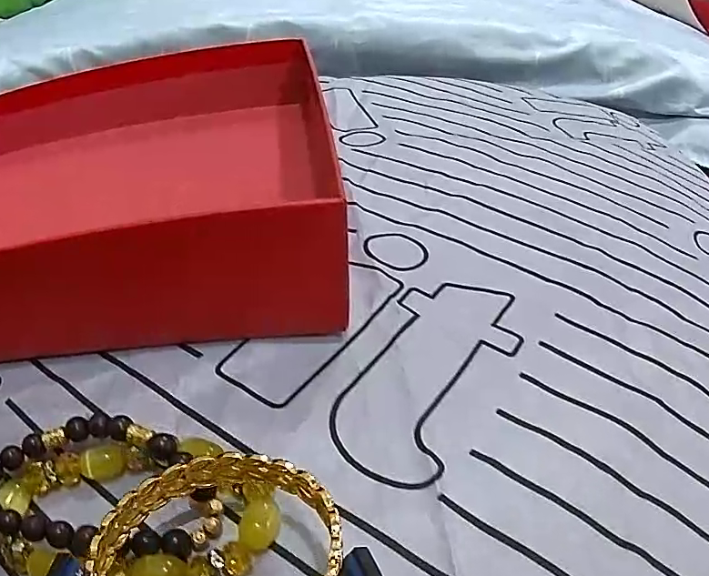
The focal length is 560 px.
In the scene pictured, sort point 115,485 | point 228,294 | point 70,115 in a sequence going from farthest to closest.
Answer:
point 70,115 > point 228,294 > point 115,485

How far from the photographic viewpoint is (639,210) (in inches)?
10.70

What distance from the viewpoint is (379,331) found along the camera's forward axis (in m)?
0.19

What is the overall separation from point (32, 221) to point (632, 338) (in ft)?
0.94

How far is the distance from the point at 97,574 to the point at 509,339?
0.487ft

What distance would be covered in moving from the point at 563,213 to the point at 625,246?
0.112 ft

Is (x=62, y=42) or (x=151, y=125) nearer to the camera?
(x=151, y=125)

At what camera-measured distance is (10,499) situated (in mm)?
131

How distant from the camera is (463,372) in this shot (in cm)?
17.9

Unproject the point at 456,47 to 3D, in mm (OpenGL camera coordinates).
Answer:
(103, 223, -484)

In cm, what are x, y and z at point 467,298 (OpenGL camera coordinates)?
(4.2, -0.2, -20.8)

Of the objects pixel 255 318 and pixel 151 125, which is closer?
pixel 255 318

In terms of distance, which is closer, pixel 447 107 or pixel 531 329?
pixel 531 329

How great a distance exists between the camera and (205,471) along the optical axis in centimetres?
13.6

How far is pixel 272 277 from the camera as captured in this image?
0.17m

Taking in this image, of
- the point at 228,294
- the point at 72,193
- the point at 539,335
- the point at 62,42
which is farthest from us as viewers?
the point at 62,42

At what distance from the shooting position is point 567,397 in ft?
0.56

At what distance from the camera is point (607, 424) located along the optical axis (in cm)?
16.3

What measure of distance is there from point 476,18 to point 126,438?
0.52 metres

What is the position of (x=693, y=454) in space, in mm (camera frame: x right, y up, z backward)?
(114, -44, -155)

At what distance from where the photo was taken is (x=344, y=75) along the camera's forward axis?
1.629 feet

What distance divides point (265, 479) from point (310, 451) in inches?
0.79

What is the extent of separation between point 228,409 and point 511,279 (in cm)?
12.1
